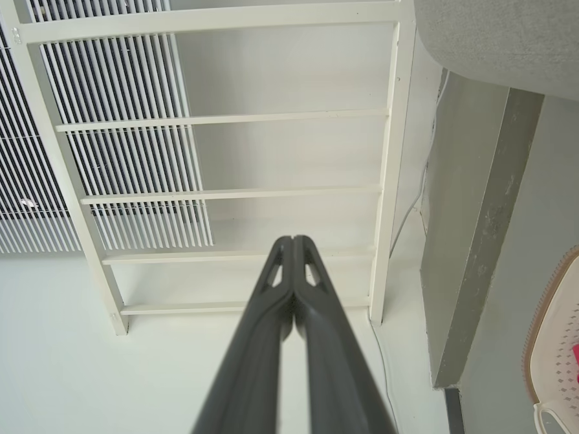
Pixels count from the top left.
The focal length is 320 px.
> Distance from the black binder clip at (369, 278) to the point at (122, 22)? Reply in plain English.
I don't see the black binder clip anywhere in the frame.
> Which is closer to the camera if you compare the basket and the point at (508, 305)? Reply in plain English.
Of the two, the basket and the point at (508, 305), the one nearest the camera is the basket.
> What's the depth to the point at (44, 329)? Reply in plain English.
The point at (44, 329) lies at roughly 1079 millimetres from the camera.
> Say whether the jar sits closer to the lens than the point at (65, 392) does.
I can't answer that: there isn't a jar in the photo.
